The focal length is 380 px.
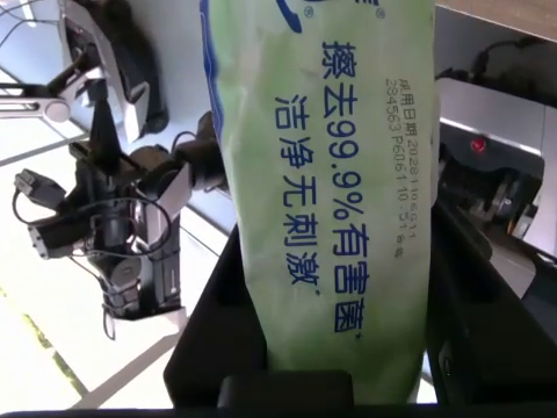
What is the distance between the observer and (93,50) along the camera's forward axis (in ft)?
5.797

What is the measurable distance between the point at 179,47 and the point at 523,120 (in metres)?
1.406

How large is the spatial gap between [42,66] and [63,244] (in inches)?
97.31

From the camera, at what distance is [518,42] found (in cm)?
77.3

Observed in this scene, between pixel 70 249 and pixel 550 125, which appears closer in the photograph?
pixel 70 249

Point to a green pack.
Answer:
(331, 221)

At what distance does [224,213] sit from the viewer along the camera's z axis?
2071 mm

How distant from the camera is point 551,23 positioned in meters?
0.235

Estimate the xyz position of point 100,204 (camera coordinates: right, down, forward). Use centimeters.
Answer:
(-23.6, -0.5, 52.4)

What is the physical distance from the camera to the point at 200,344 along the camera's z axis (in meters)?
0.075

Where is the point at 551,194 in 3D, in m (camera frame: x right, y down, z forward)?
(0.581, -0.031, 0.762)

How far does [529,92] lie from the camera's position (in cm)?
79.3

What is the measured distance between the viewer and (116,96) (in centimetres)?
181.3

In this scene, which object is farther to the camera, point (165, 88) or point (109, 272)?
point (165, 88)

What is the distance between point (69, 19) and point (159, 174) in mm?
1652

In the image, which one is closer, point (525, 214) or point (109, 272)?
point (109, 272)

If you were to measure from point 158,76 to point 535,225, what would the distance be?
169.2 cm

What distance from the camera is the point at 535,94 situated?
0.780m
